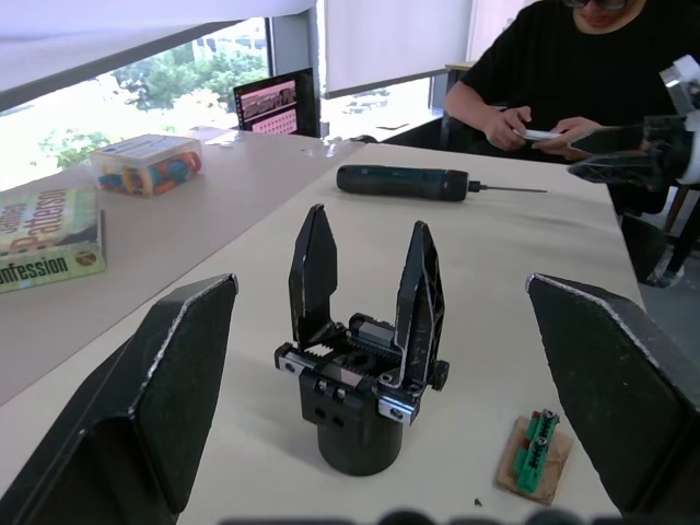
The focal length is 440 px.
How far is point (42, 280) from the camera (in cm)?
39.3
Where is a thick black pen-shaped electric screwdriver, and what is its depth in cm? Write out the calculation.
Pixel: (433, 185)
Edges: (440, 200), (442, 170)
Apparent size = sqrt((442 - 440)^2 + (200 - 170)^2) = 30 px
True size: about 3.8 cm
Distance = focal length * true size / apparent size = 440 * 3.8 / 30 = 55.7 cm
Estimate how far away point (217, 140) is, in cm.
83.2
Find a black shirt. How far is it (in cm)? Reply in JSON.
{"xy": [558, 70], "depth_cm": 93.1}
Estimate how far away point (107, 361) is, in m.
0.066
